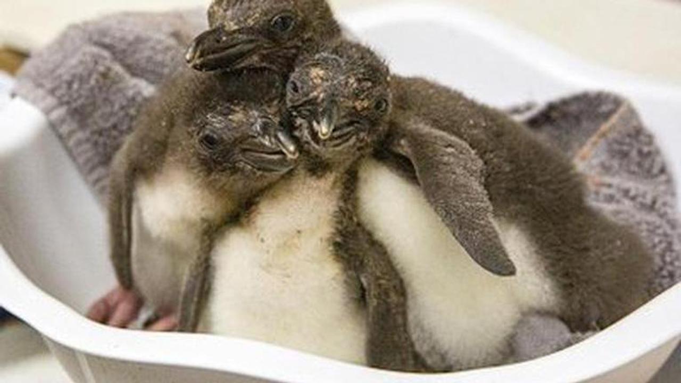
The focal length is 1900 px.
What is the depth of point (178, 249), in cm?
131.4
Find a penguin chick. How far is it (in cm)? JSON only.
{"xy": [486, 196], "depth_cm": 116.6}
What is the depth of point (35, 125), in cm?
140.4
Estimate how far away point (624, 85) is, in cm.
157.7
